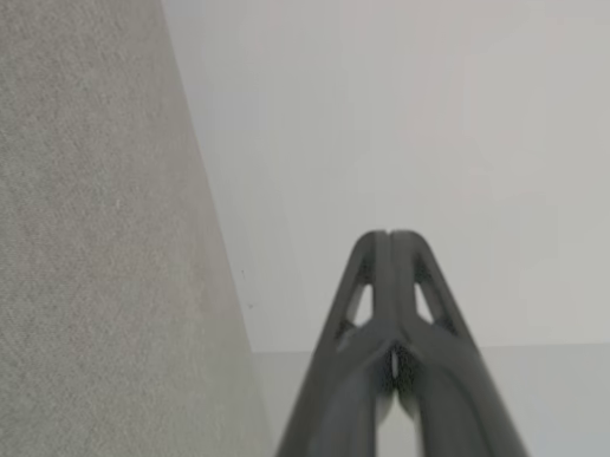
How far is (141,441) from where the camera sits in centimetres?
33.7

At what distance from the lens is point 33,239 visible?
0.796ft

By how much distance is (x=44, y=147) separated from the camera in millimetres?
248

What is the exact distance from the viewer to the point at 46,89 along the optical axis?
24.9 centimetres

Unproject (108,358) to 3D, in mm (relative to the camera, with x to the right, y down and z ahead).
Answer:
(-93, 60, 300)

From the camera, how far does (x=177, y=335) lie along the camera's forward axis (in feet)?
1.294

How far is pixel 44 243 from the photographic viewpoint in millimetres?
249

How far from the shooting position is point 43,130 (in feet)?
0.812

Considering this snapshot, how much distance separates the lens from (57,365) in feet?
0.854

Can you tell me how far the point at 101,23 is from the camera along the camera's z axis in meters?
0.296

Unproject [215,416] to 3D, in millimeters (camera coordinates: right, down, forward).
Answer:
(-67, 142, 478)
